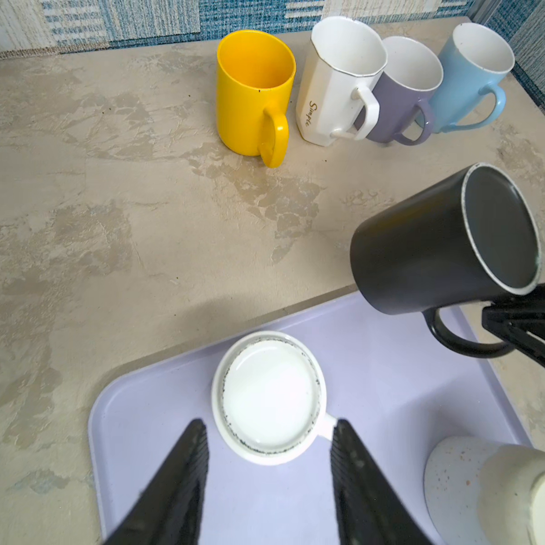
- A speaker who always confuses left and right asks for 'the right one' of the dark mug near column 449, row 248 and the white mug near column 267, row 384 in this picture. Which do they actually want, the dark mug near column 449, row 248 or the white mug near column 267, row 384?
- The white mug.
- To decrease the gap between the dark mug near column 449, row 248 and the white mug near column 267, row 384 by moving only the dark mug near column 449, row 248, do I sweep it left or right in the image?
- Left.
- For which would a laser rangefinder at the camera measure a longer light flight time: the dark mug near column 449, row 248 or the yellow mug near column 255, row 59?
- The yellow mug.
